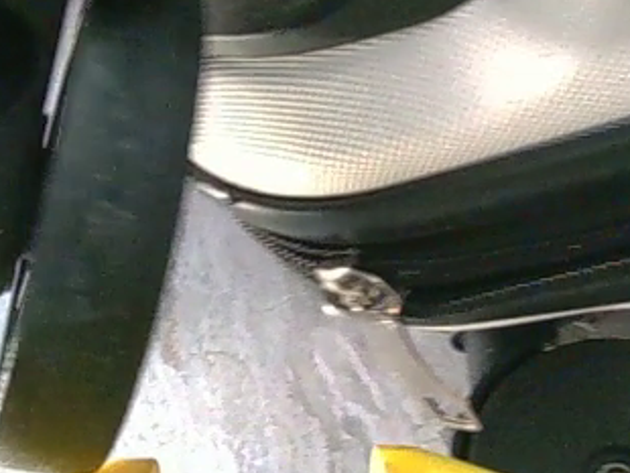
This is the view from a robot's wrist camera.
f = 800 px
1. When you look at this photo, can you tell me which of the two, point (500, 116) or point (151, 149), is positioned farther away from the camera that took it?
Point (500, 116).
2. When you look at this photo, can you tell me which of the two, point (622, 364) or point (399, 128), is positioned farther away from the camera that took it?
Point (622, 364).
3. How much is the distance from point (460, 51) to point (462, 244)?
3.2 centimeters.
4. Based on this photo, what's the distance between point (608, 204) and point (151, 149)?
7.4 centimeters.
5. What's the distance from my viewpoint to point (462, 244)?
12.4 centimeters.
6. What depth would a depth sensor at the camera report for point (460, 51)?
10.6 centimeters.
